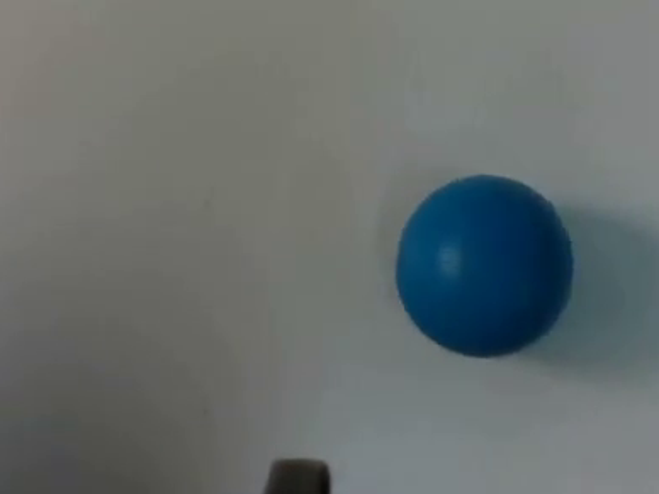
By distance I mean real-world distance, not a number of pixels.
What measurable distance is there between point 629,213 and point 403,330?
0.227 feet

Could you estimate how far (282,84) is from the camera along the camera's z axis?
0.916 feet

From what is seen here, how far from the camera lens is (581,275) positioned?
284 mm

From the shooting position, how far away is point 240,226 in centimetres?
27.7

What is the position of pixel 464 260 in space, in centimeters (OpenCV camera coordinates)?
(3.1, 0.3, 24.0)

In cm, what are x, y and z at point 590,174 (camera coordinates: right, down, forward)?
(7.1, -2.0, 28.5)

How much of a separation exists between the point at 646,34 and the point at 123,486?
0.187 metres

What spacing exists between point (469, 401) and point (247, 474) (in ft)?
0.207

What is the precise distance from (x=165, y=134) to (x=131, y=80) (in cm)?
1.7

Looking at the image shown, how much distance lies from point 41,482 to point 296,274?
87 mm

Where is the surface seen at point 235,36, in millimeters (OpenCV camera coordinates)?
(-25, -57, 279)

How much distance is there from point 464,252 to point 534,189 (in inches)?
2.08

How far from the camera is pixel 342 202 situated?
0.280 metres

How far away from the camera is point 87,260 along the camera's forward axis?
0.899ft

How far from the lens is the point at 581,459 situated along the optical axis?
0.283 m

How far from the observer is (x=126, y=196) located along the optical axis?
27.5 centimetres

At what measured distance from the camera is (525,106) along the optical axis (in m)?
0.284

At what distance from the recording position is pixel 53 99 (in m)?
0.274
